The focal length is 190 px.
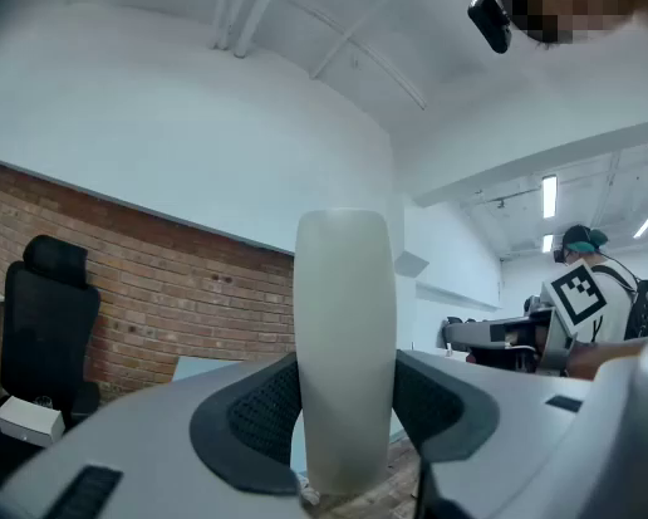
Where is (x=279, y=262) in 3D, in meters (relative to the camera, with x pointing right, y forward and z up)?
(-0.281, 1.188, -0.016)

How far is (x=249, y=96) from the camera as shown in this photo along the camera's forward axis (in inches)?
41.00

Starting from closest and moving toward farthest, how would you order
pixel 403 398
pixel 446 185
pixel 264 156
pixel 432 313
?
pixel 403 398 → pixel 264 156 → pixel 446 185 → pixel 432 313

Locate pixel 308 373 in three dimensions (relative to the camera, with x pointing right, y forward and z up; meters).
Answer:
(-0.010, 0.097, -0.064)

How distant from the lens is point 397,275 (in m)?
1.500

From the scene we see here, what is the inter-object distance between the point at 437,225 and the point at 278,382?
2.604 meters

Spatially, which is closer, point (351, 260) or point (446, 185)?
point (351, 260)

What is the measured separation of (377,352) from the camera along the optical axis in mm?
95

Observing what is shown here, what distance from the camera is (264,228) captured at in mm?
1025

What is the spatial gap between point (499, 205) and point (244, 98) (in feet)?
12.448

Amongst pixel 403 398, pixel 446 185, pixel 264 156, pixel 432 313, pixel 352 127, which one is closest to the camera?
pixel 403 398

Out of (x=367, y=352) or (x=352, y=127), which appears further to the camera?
(x=352, y=127)

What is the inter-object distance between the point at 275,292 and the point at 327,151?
3.588ft

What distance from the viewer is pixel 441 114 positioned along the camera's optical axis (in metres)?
1.401

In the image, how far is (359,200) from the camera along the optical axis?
4.752ft

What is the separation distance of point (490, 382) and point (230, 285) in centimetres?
113.4

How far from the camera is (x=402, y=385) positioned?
90 mm

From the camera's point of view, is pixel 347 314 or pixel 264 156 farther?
pixel 264 156

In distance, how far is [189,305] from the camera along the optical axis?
88.1 cm

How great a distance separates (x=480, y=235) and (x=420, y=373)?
479.7 centimetres

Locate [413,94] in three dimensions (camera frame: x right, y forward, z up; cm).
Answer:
(85.0, 140.0, 164.2)

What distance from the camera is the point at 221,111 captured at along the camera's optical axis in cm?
93.9

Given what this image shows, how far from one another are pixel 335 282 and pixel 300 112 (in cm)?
164.0
